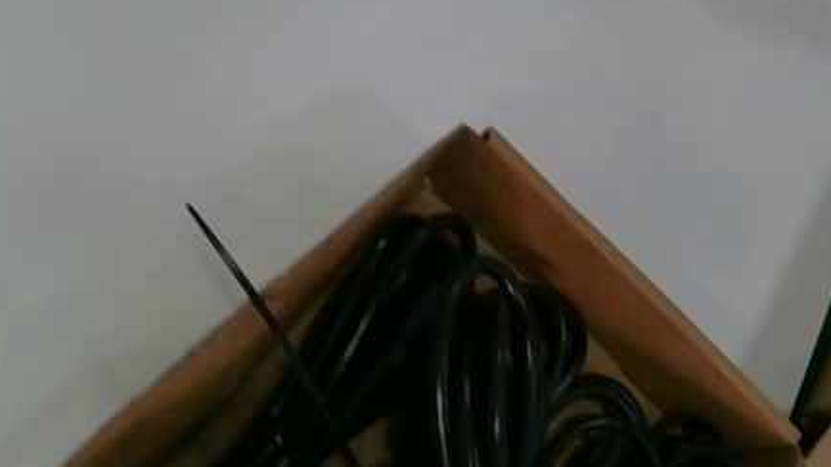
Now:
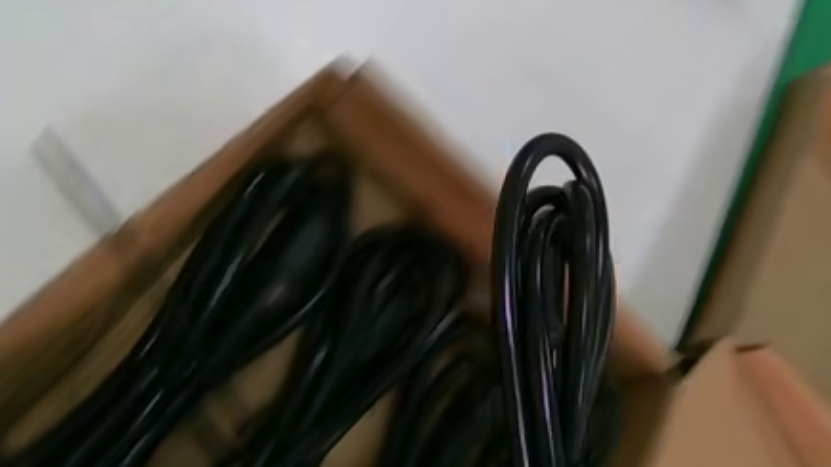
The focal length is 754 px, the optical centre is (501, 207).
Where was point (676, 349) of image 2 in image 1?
[792, 416]
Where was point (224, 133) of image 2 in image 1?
[349, 194]
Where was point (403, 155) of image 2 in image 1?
[522, 219]
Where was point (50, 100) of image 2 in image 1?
[192, 164]
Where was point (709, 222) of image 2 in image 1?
[825, 282]
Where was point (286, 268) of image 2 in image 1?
[408, 331]
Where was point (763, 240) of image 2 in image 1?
out of view
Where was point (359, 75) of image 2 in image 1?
[483, 142]
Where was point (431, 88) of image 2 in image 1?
[546, 147]
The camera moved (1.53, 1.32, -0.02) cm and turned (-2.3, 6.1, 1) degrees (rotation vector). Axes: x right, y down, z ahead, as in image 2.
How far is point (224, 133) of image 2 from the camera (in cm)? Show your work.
Match in image 1: (349, 194)
Lens distortion: small
Without the rotation = (349, 194) rotated by (2.3, -6.1, -1) degrees = (263, 166)
Disparity in x = 263 − 224 = 39 px
Pixels from centre = 263 − 501 = -238 px
Depth = (focal length × move right − pixels from centre × move ahead) ÷ disparity = (754 × 1.53 − (-238) × (-0.02)) ÷ 39 = (1153.62 − 4.76) ÷ 39 = 1148.86 ÷ 39 = 29.5 cm
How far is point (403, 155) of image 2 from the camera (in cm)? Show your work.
Match in image 1: (522, 219)
Lens distortion: small
Without the rotation = (522, 219) rotated by (2.3, -6.1, -1) degrees = (442, 189)
Disparity in x = 442 − 403 = 39 px
Pixels from centre = 442 − 501 = -59 px
Depth = (focal length × move right − pixels from centre × move ahead) ÷ disparity = (754 × 1.53 − (-59) × (-0.02)) ÷ 39 = (1153.62 − 1.18) ÷ 39 = 1152.44 ÷ 39 = 29.5 cm
